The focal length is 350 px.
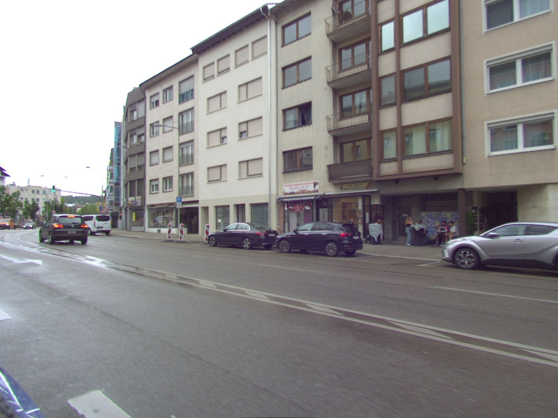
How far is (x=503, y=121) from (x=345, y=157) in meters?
10.7

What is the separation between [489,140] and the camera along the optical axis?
1591cm

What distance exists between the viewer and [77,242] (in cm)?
1912

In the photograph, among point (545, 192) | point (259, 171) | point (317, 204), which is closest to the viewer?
point (545, 192)

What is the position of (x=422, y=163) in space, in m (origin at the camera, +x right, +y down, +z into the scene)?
(7.20, -2.24, 17.43)

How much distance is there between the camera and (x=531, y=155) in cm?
1465

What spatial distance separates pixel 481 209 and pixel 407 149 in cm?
473

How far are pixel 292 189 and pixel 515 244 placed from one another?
14.8 m

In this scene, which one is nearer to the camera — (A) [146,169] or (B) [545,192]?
(B) [545,192]

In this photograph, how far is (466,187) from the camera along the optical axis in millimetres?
16305

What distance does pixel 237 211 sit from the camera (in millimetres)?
27851

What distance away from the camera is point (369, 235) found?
66.6 ft

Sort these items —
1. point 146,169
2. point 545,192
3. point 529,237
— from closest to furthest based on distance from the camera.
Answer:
1. point 529,237
2. point 545,192
3. point 146,169

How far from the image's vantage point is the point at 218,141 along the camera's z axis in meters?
28.9

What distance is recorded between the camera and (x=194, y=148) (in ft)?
103

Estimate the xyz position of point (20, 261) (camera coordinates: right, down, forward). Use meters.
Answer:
(-8.84, 1.73, 11.94)

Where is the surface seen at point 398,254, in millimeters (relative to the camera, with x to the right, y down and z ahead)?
(5537, 2038, 16184)

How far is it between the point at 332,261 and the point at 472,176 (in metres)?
8.16

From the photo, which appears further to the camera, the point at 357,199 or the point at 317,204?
the point at 317,204

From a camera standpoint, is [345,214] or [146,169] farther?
[146,169]

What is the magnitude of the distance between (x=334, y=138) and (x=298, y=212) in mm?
5219

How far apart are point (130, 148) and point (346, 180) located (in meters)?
29.9

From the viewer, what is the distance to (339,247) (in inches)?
578
